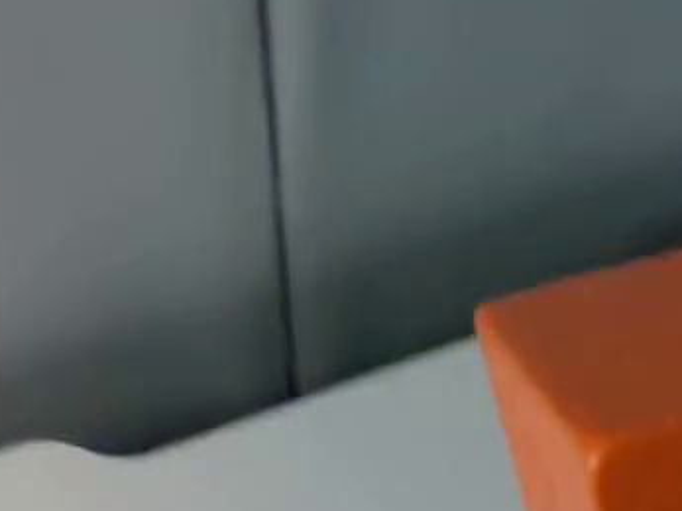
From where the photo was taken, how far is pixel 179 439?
0.76m

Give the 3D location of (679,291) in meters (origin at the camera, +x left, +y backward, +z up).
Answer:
(-0.032, -0.112, -0.003)

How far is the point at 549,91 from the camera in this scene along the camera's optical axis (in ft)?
1.96

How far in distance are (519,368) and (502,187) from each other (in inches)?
21.96

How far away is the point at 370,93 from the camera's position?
54.4 centimetres

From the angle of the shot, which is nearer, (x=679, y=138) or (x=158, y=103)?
(x=158, y=103)

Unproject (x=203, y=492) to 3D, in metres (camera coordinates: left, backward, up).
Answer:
(0.067, -0.586, -0.115)

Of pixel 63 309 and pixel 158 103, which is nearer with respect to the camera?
pixel 158 103

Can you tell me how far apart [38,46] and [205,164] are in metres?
0.11

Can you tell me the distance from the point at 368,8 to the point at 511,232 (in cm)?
24.4

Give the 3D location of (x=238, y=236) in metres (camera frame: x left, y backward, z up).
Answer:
(0.051, -0.603, 0.009)

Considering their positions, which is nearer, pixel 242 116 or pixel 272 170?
pixel 242 116

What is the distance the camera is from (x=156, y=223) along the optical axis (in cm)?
57.0

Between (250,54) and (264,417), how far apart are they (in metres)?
0.20

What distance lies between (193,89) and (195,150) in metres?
0.04

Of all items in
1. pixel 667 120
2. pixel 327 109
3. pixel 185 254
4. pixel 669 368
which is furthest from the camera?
pixel 667 120

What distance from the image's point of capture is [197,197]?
1.853 feet

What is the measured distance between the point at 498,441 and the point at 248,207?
17.0 centimetres

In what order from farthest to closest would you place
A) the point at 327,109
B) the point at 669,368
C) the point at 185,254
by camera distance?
the point at 185,254, the point at 327,109, the point at 669,368

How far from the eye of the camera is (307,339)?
717 mm

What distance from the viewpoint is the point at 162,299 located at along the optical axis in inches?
24.66

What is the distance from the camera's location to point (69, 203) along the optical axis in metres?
0.54

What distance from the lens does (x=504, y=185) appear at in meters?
0.66
